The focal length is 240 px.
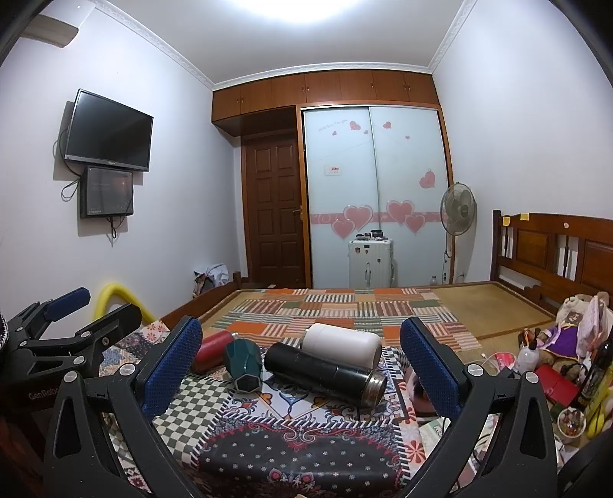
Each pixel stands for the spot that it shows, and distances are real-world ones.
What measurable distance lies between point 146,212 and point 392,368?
5.850 ft

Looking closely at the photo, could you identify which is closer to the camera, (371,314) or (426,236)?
(371,314)

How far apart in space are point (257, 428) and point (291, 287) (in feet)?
9.30

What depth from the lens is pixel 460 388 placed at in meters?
0.06

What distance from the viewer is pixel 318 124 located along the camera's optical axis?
7.179 ft

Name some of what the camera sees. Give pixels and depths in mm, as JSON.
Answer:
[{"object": "white tumbler", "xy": [341, 343], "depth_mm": 381}, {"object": "teal cup", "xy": [243, 366], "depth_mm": 351}, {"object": "black flask", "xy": [326, 370], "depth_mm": 328}, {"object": "heart-decorated wardrobe doors", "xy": [376, 192], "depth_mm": 2189}, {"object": "fan", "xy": [458, 209], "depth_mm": 1564}, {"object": "red bottle", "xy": [213, 351], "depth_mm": 428}]

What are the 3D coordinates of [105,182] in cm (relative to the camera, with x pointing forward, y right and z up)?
(100.5, -114.6, 42.3)

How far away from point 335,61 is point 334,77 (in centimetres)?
20.0

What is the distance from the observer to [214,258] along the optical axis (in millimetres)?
2523

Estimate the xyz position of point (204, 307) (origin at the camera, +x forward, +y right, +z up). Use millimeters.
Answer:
(1203, -518, -292)

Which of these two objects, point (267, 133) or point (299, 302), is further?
point (267, 133)

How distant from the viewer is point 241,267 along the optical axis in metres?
3.20

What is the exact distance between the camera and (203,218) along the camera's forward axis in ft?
7.55

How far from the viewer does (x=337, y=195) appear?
7.467 ft

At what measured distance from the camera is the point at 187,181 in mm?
1987

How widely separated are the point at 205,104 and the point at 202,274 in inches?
74.13

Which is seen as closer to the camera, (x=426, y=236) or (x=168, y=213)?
(x=168, y=213)

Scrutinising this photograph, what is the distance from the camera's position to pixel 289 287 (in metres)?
3.10
